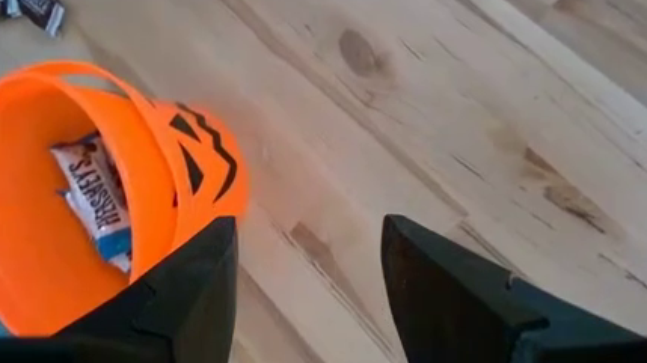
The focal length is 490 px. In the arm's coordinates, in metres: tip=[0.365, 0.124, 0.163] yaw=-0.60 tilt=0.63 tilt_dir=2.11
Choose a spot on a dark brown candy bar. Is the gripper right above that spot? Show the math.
Dark brown candy bar: at (41, 6)
Going straight down, the gripper lands at: (472, 158)
Offset right in the image ≈ -0.327 m
Offset up in the image ≈ 0.105 m
Image right, in the arm's axes = (cos(yaw), sin(yaw)) = (cos(-0.60), sin(-0.60)) = (0.825, -0.565)
Image up, in the arm's axes = (-sin(yaw), cos(yaw)) = (0.565, 0.825)
Move = offset right × image right + offset up × image up = -0.327 × (0.825, -0.565) + 0.105 × (0.565, 0.825) = (-0.210, 0.271) m
Target = tip + move = (0.365, 0.124) + (-0.210, 0.271) = (0.155, 0.395) m
Distance to move = √((-0.210)² + 0.271²) = 0.343 m
Lined up (within 0.02 m)? 0.343 ≥ 0.02, so no
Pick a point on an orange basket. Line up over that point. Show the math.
Orange basket: at (44, 277)
Going straight down, the gripper lands at: (472, 158)
Offset right in the image ≈ -0.223 m
Offset up in the image ≈ -0.079 m
Image right, in the arm's axes = (cos(yaw), sin(yaw)) = (cos(-0.60), sin(-0.60)) = (0.825, -0.565)
Image up, in the arm's axes = (-sin(yaw), cos(yaw)) = (0.565, 0.825)
Move = offset right × image right + offset up × image up = -0.223 × (0.825, -0.565) + (-0.079) × (0.565, 0.825) = (-0.229, 0.061) m
Target = tip + move = (0.365, 0.124) + (-0.229, 0.061) = (0.136, 0.185) m
Distance to move = √((-0.229)² + 0.061²) = 0.237 m
Lined up before the move (within 0.02 m)? 0.237 ≥ 0.02, so no
